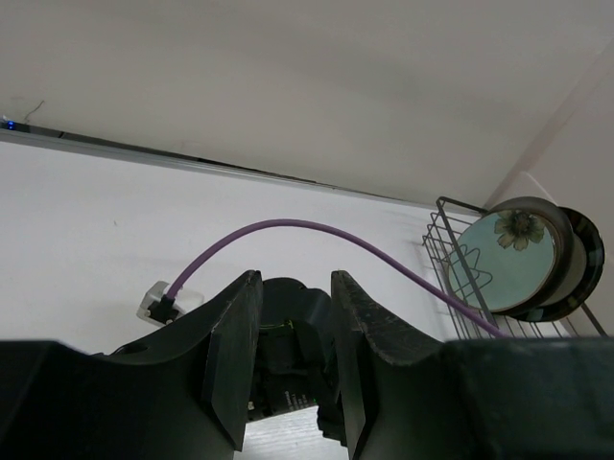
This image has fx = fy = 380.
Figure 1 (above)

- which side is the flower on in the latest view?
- Right
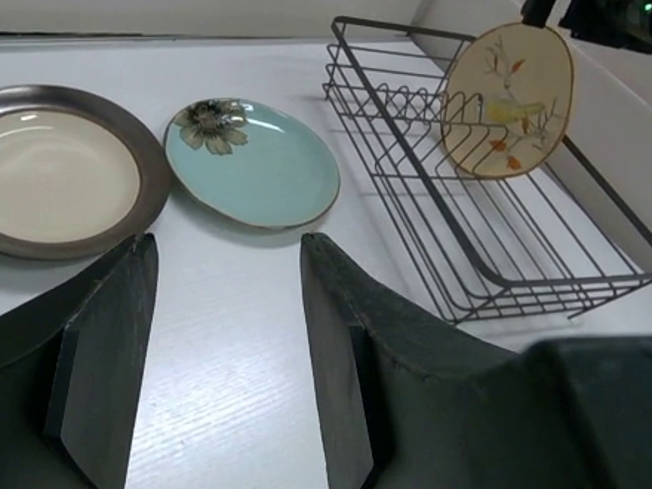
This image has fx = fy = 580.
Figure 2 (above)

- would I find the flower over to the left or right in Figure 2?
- Left
